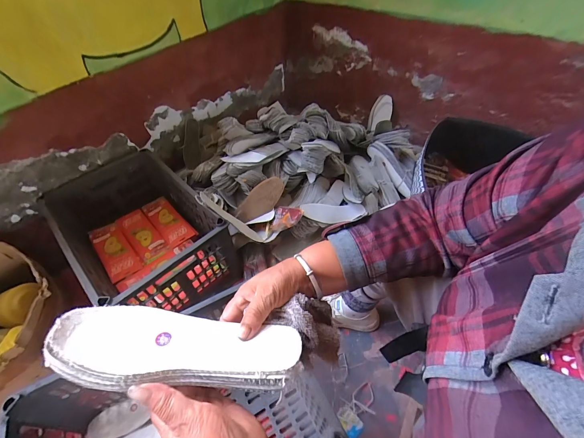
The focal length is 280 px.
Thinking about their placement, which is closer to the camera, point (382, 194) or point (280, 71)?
point (382, 194)

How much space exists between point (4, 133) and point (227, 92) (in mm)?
800

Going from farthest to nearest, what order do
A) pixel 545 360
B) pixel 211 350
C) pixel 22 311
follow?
pixel 22 311, pixel 211 350, pixel 545 360

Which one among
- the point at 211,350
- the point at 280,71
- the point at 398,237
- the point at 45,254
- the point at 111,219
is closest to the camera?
the point at 211,350

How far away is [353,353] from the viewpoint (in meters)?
0.770

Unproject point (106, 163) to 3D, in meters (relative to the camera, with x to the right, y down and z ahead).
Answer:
(-0.637, -0.189, 0.962)

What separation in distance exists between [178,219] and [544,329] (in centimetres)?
101.7

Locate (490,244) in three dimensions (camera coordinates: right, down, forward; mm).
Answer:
(195, 25, 275)

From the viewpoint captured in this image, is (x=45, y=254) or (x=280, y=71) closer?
(x=45, y=254)

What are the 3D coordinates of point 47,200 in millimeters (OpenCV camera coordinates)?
(-737, -55, 846)

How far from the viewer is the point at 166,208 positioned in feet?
3.440

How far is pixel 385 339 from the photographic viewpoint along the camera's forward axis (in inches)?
31.29

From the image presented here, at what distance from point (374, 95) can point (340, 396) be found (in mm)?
1204

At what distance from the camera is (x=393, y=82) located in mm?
1195

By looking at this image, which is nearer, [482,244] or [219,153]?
[482,244]

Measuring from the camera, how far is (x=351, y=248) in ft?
1.149

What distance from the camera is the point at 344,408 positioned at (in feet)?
2.200

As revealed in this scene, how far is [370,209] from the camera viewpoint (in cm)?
86.9

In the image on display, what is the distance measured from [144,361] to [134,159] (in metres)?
0.907

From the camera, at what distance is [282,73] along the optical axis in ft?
4.969

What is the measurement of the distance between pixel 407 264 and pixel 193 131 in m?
1.079

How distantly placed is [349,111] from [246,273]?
101.6 centimetres

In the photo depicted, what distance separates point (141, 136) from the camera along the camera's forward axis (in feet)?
3.427
